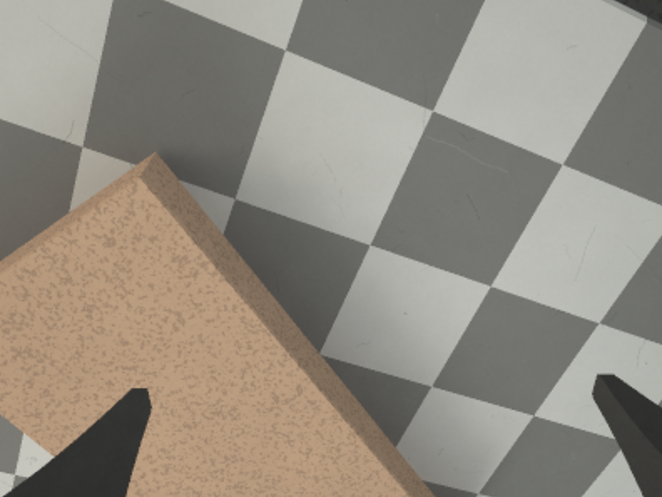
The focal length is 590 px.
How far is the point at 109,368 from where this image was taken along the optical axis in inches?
9.04

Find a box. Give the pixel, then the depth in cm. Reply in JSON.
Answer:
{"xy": [224, 400], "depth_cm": 24.1}

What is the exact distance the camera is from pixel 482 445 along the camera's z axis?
0.990 ft

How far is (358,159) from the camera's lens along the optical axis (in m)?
0.232

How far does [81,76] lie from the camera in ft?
0.694

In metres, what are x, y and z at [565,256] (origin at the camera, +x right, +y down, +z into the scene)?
(0.102, 0.004, 0.258)

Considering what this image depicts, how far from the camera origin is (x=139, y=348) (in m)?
0.227

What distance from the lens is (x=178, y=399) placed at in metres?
0.238

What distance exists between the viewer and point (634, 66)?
226mm

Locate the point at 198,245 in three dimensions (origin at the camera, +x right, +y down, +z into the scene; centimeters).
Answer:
(-4.8, -0.1, 21.1)

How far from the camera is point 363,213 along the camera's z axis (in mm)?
242
